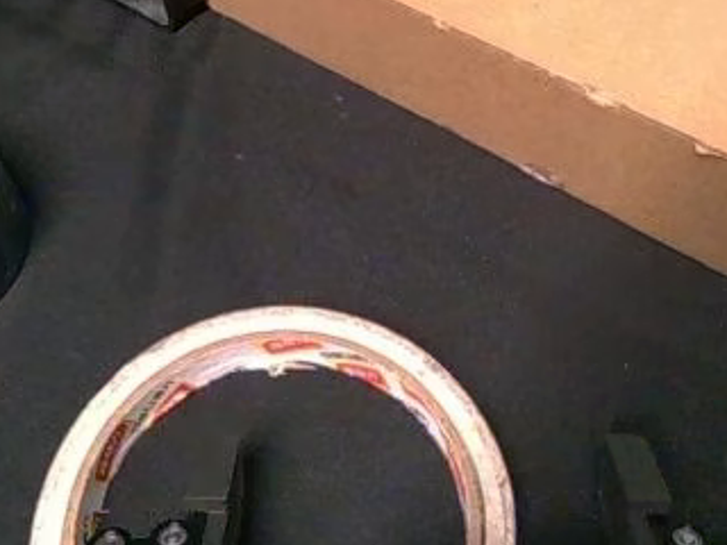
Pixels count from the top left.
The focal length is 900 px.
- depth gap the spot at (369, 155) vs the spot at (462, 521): 5.1 cm.
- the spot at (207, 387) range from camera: 20.3 cm.
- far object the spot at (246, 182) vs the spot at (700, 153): The spot at (246, 182).
